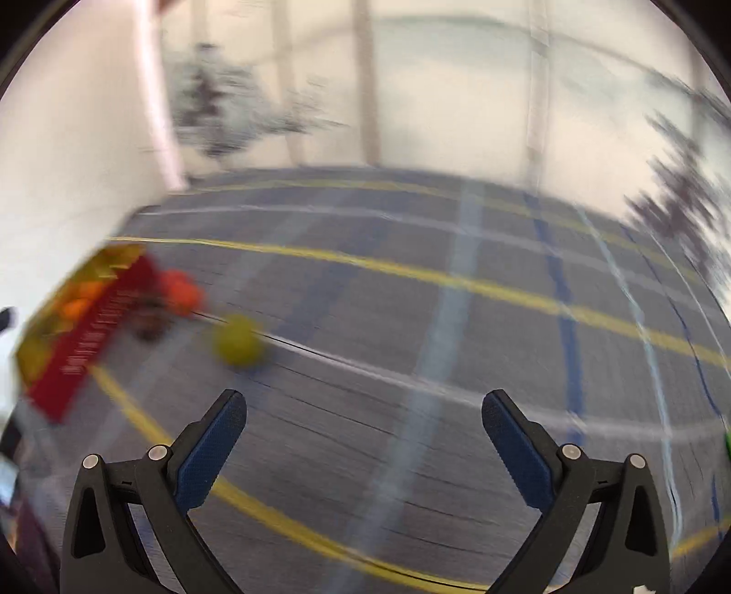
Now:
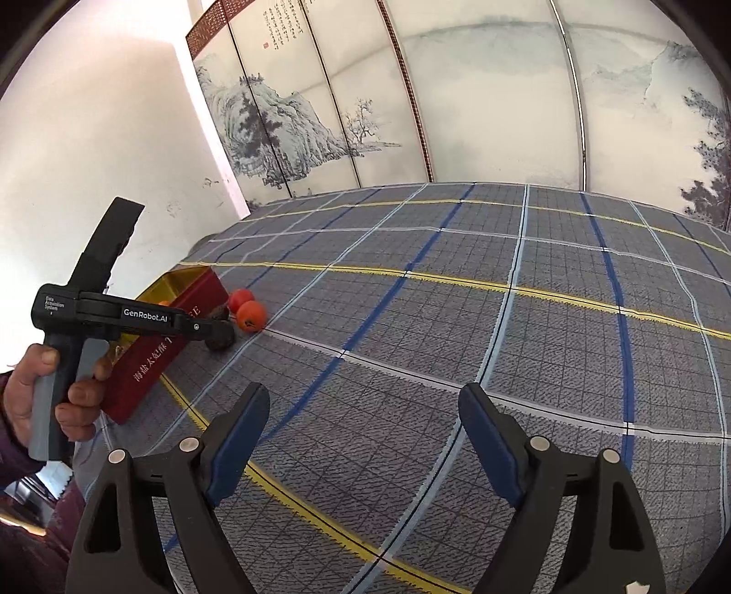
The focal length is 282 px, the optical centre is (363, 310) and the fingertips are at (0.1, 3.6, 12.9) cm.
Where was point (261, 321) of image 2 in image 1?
[202, 307]
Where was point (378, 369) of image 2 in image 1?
[326, 361]
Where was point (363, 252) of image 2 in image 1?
[308, 236]
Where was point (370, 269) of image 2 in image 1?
[316, 255]
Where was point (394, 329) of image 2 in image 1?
[343, 319]
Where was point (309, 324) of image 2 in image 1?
[253, 311]
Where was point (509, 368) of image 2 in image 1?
[459, 362]
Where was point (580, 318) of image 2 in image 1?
[527, 316]
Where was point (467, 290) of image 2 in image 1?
[416, 282]
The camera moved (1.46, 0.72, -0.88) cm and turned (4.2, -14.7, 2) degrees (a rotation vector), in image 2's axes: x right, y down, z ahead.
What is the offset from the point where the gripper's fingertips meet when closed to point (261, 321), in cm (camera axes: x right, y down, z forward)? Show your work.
In image 1: (202, 307)
Lens distortion: too large to triangulate
Estimated depth ≈ 26.5 cm
Right of the camera ≈ -10.1 cm
Down from the camera ≈ 1.1 cm
Offset = (right, down, depth) − fingertips = (-10.1, 1.1, 26.5) − (0.1, 3.6, 12.9) = (-10.2, -2.5, 13.6) cm
Between the fingers? no
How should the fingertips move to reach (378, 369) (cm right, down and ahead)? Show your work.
In image 1: (326, 361)
Lens distortion: small
Without the rotation = (326, 361) rotated by (-4.2, 14.7, -2) degrees = (401, 383)
Disparity in x = 401 − 378 = 23 px
Pixels from centre = 401 − 363 = 38 px
Depth = (focal length × move right − pixels from centre × move ahead) ÷ disparity = (282 × 1.46 − 38 × (-0.88)) ÷ 23 = (411.72 − (-33.44)) ÷ 23 = 445.16 ÷ 23 = 19.4 cm
Right of the camera = (x − centre x) × depth ÷ focal length = (378 − 363) × 19.4 ÷ 282 = 1.0 cm
Down from the camera = (y − centre y) × depth ÷ focal length = (369 − 310) × 19.4 ÷ 282 = 4.1 cm
Offset = (right, down, depth) − fingertips = (1.0, 4.1, 19.4) − (0.1, 3.6, 12.9) = (0.9, 0.5, 6.5) cm
Between the fingers? no
